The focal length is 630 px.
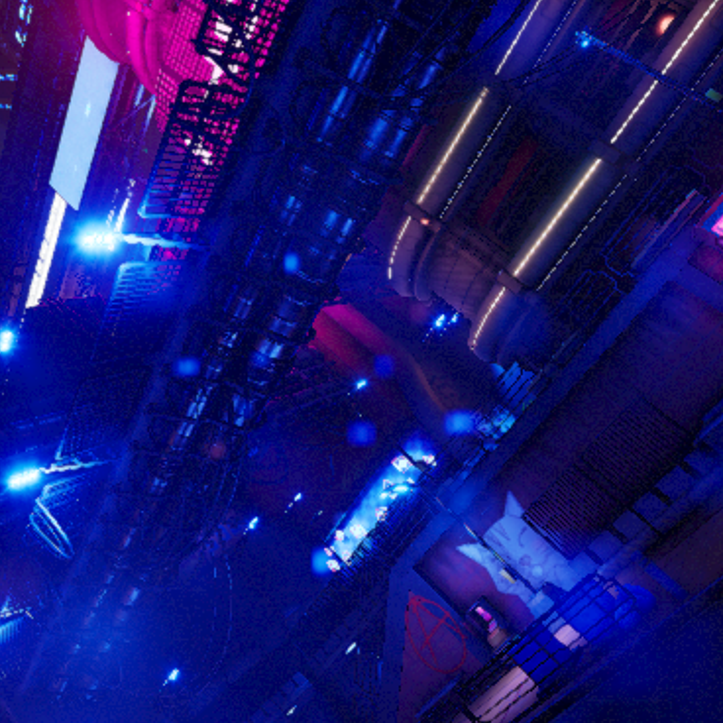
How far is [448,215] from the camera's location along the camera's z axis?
24.8 metres

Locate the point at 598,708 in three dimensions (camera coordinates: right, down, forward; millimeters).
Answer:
(4150, 6175, 11301)

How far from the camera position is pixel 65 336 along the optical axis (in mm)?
23274

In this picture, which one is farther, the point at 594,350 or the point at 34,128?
the point at 34,128

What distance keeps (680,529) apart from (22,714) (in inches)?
1028

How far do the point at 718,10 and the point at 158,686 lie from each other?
33.5 metres

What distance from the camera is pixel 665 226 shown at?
16.7 meters

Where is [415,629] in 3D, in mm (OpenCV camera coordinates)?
(1829, 9484, 21974)

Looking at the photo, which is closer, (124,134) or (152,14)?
(152,14)

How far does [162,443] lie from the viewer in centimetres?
1887

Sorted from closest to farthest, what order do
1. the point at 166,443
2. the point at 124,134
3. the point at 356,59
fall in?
the point at 356,59, the point at 166,443, the point at 124,134

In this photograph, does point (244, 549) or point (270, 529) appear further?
point (270, 529)

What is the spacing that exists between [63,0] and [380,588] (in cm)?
3775

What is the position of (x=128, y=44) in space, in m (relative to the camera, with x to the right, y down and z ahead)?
(-12.04, -16.20, 32.06)

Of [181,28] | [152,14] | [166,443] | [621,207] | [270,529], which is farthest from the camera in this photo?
[270,529]

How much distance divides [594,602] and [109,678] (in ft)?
71.3

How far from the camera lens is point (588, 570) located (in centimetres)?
1819

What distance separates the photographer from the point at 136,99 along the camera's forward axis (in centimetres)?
4374

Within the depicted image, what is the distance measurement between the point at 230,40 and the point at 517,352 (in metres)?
17.8

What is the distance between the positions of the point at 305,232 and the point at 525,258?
34.4 feet

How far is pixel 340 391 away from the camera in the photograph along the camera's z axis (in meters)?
35.9

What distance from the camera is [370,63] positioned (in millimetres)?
13650

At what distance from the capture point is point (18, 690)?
81.3 ft
